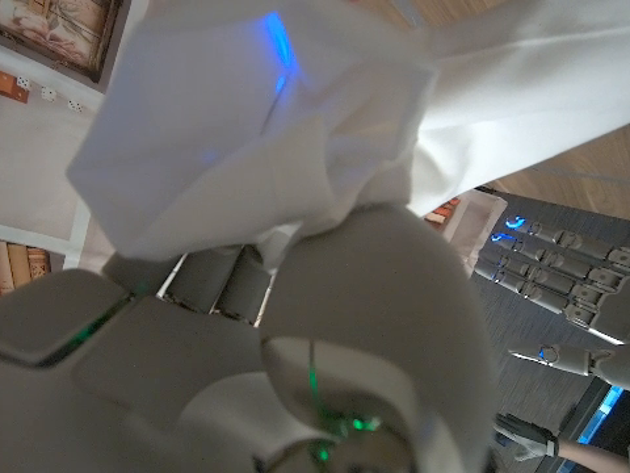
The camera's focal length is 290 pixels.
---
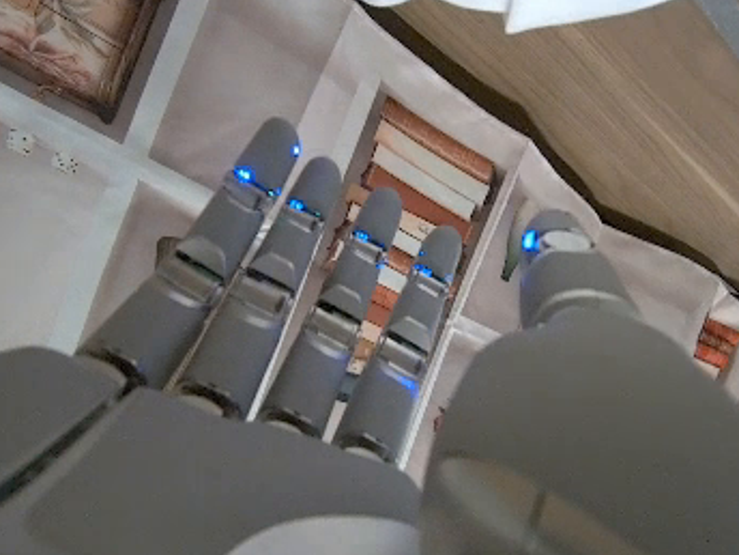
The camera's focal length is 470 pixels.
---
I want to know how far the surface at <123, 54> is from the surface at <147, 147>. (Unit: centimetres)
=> 6.0 cm
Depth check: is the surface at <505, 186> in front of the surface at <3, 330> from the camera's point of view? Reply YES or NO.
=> NO
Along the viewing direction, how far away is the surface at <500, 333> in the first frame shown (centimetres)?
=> 186.0 cm
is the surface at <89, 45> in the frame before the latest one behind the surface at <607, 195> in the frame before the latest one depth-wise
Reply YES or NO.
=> NO
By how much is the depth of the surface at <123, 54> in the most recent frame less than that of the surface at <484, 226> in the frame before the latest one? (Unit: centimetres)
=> 58.6 cm
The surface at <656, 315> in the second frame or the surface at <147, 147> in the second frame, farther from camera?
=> The surface at <656, 315> in the second frame
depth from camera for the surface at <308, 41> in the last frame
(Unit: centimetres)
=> 39.7 cm
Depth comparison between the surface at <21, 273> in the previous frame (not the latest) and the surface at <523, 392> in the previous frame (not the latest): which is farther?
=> The surface at <523, 392> in the previous frame (not the latest)
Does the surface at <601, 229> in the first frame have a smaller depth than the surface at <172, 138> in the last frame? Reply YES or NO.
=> NO
